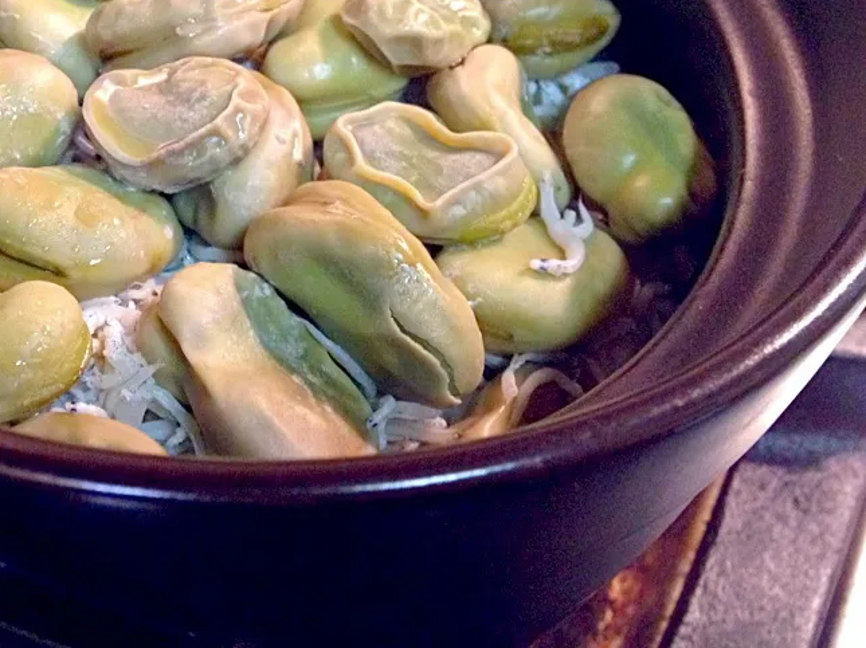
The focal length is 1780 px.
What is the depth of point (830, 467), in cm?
18.7
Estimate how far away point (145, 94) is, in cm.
18.8
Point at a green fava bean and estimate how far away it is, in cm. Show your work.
Position in the image: (371, 291)
Opposite edges: (277, 208), (475, 388)
Size in pixels = √((475 - 277)² + (388 - 208)²) = 268 px
Physical size ≈ 2.6 cm
Depth = focal length · physical size / size in pixels = 1780 · 2.6 / 268 = 17.3 cm
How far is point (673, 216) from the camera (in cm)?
19.0
